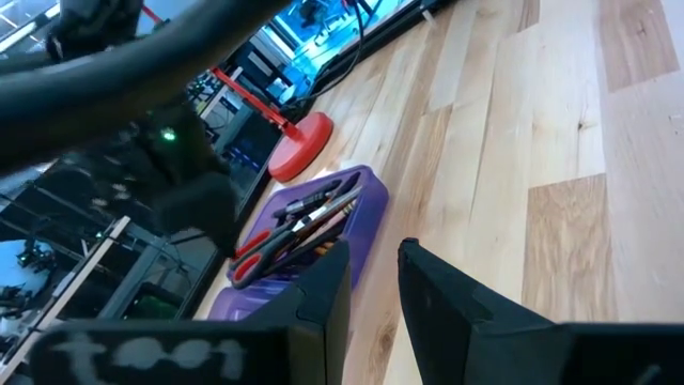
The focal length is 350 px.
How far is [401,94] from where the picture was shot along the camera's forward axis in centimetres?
49.7

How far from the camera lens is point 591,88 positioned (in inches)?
10.40

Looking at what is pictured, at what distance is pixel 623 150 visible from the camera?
0.217 m

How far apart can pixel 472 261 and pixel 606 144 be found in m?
0.117

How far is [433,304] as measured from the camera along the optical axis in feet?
0.241

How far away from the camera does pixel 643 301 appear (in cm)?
16.5

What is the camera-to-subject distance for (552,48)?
325 millimetres

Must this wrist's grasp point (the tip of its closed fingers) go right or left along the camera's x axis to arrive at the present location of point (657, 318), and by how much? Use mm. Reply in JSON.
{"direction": "right", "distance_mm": 134}

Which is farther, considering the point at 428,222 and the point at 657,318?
the point at 428,222

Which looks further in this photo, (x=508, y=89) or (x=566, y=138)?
(x=508, y=89)

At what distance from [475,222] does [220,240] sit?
0.740 feet

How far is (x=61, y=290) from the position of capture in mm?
2560

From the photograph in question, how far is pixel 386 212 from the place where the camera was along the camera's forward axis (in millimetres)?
352

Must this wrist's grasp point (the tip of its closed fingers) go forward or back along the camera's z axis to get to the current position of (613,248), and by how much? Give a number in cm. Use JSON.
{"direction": "forward", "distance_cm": 7.8}

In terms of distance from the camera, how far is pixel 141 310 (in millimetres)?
2528

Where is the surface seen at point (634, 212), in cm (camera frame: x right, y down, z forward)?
(16.2, 0.9, 19.1)

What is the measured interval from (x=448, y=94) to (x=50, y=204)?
4.133m

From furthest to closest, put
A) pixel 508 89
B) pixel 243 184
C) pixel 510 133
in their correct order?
pixel 243 184 > pixel 508 89 > pixel 510 133

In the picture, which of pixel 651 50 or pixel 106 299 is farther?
pixel 106 299

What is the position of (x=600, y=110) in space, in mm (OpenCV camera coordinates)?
(185, -61, 247)

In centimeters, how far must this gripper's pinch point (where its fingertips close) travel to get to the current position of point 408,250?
1.7

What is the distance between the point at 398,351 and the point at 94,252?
122.56 inches

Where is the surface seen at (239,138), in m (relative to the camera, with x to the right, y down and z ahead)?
(-1.039, -0.571, 3.445)

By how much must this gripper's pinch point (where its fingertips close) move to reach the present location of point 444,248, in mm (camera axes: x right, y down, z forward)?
(68, 22, 162)

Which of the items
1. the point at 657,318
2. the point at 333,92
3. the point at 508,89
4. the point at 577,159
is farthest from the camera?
the point at 333,92

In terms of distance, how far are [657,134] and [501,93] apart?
149mm

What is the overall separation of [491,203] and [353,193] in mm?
137
